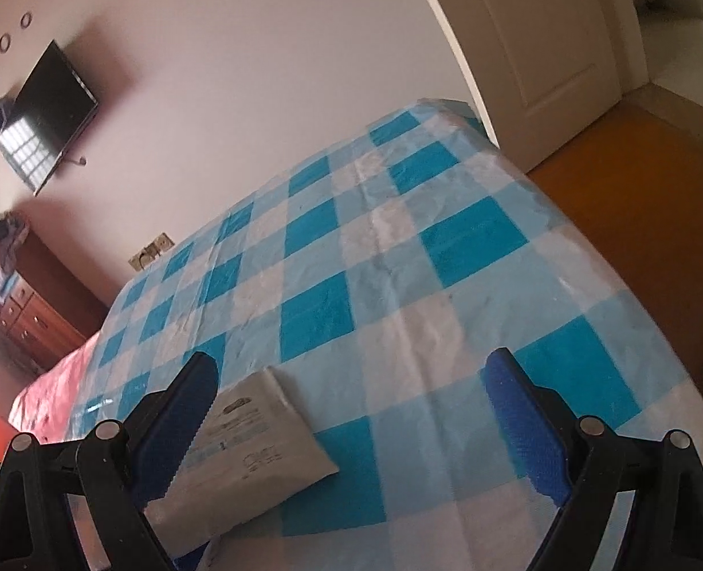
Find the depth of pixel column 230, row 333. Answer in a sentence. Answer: In this image, the depth of pixel column 230, row 333 is roughly 11 inches.
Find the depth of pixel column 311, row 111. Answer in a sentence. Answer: In this image, the depth of pixel column 311, row 111 is roughly 50 inches.
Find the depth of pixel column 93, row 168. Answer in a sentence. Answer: In this image, the depth of pixel column 93, row 168 is roughly 51 inches.
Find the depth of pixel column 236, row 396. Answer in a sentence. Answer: In this image, the depth of pixel column 236, row 396 is roughly 8 inches.
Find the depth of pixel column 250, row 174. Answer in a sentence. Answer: In this image, the depth of pixel column 250, row 174 is roughly 57 inches.
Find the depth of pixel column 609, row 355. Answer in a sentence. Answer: In this image, the depth of pixel column 609, row 355 is roughly 5 inches.
